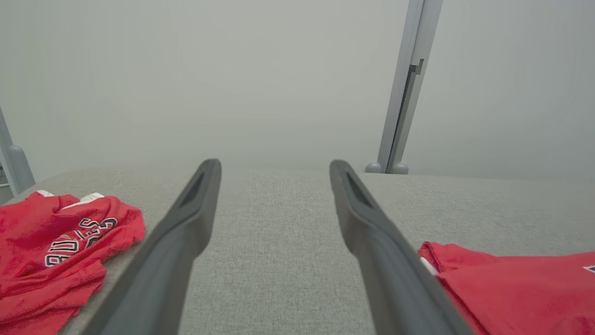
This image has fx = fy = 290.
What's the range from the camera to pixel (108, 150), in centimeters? Estimated at 72.5cm.
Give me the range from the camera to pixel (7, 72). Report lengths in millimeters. Close to 618mm.
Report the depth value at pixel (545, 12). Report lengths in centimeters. 58.6cm or so.
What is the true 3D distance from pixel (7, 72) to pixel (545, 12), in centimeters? About 122.7cm, straight-line.
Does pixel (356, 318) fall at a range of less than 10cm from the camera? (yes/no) No
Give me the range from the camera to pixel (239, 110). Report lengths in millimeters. Roughly 681mm.
